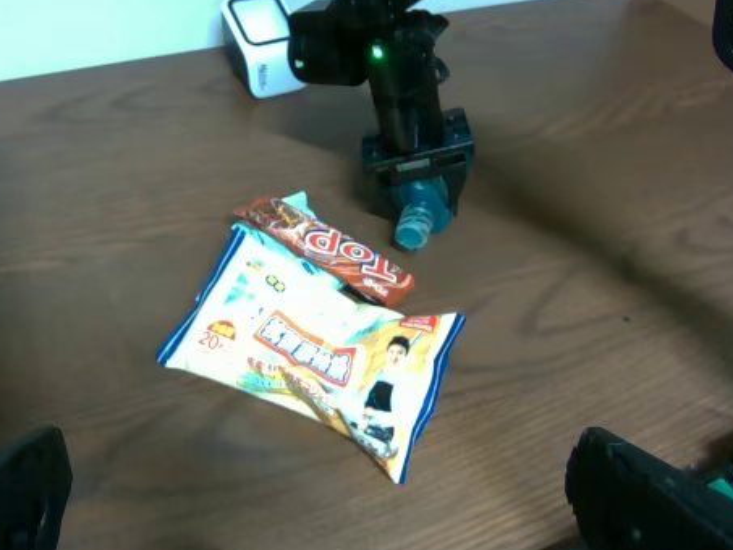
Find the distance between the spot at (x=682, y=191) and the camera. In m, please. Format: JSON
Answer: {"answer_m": 0.667}
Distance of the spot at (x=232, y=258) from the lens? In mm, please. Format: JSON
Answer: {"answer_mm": 446}
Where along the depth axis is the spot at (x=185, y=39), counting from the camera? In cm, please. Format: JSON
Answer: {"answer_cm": 71.8}
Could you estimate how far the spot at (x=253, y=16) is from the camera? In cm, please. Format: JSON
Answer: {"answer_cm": 65.8}
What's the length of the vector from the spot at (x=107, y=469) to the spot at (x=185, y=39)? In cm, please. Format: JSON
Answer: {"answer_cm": 59.5}
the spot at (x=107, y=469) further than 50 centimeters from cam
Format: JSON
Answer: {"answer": false}
